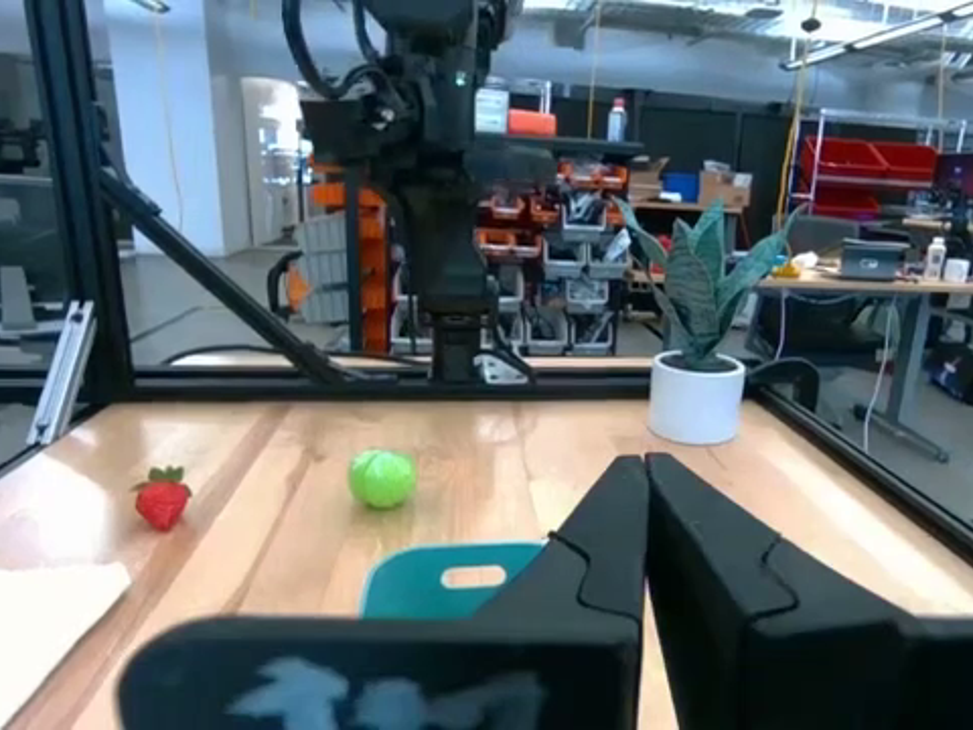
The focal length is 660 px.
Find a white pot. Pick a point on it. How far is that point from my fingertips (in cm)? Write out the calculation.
Where the fingertips would meet: pixel (641, 480), depth ≈ 10.9 cm
White pot: pixel (698, 386), depth ≈ 64.8 cm
Forward = object depth − fingertip depth = 64.8 − 10.9 = 53.9 cm
Right of the fingertips ≈ 10.8 cm
Down from the fingertips ≈ -0.1 cm
Distance = √(forward² + right² + down²) = √(53.9² + 10.8² + (-0.1)²) = 55.0 cm
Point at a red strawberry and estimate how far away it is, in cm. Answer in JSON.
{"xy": [165, 497], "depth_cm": 46.0}
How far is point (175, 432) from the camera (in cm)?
62.1
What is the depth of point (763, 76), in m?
4.895
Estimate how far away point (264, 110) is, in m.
5.030
